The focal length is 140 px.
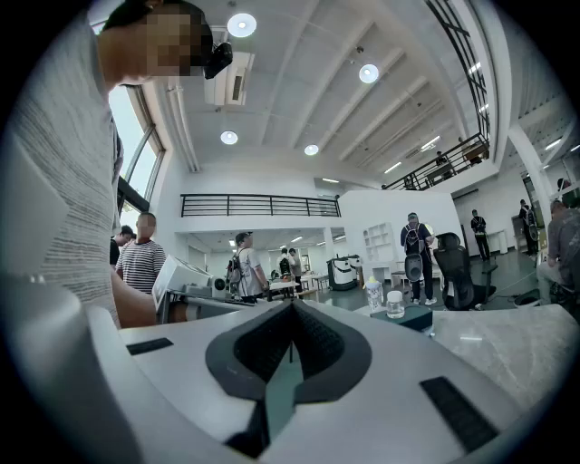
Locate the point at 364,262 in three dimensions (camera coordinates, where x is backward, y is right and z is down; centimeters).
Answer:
(-443.9, 252.1, 105.6)

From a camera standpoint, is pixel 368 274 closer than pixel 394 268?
No

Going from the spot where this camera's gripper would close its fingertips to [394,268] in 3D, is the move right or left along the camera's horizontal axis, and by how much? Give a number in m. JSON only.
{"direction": "right", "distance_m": 2.915}

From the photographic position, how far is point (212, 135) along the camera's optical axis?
12.475 ft

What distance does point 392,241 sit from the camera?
140.73 inches

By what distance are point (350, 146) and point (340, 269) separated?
522.7 centimetres

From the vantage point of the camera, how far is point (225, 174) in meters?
4.423

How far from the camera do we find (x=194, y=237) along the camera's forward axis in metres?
4.326

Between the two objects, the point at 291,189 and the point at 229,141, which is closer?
the point at 229,141

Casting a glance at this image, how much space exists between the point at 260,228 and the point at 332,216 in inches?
116.83

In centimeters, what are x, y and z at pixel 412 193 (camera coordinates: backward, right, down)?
(-303.1, 335.3, -109.4)

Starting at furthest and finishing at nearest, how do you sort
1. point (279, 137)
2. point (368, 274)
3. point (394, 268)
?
point (279, 137) > point (368, 274) > point (394, 268)

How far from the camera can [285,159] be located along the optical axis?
210.97 inches

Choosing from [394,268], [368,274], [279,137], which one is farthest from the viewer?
[279,137]

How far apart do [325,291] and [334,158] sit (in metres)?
6.044

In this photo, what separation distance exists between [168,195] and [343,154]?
6972 millimetres

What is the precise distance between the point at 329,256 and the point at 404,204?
3140 mm

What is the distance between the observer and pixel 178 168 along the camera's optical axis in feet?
11.202

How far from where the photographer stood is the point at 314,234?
18.941ft

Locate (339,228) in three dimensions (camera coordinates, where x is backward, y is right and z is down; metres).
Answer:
(-5.594, 1.951, -0.152)

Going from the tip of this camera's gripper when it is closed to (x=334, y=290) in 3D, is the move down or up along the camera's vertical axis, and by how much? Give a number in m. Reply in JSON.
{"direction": "down", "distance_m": 1.898}

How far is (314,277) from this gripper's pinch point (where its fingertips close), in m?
5.021

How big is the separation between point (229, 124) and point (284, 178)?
9.074 ft

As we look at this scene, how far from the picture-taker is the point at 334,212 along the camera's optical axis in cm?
567.3

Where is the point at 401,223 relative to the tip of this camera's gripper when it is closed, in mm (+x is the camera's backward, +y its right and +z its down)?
(-3238, 3155, -316)

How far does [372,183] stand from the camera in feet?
21.445

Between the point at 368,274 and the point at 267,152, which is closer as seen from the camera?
the point at 368,274
